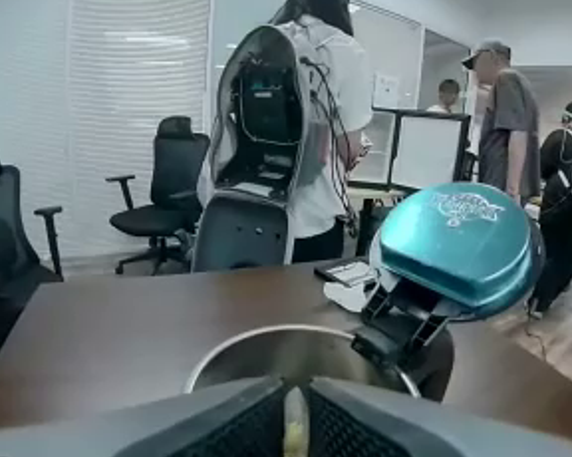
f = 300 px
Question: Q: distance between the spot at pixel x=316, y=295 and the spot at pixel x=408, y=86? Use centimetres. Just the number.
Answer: 313

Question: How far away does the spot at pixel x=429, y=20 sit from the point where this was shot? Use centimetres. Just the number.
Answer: 274

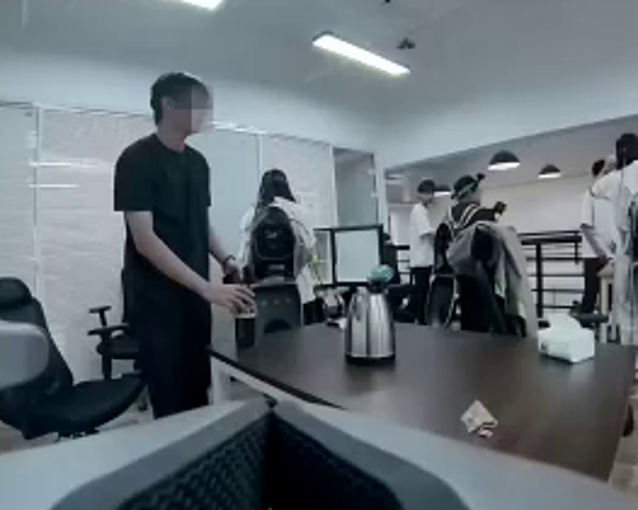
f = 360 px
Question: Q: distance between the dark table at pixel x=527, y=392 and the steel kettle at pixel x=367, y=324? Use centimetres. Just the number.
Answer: 47

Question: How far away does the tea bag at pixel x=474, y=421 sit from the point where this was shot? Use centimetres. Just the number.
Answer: 66

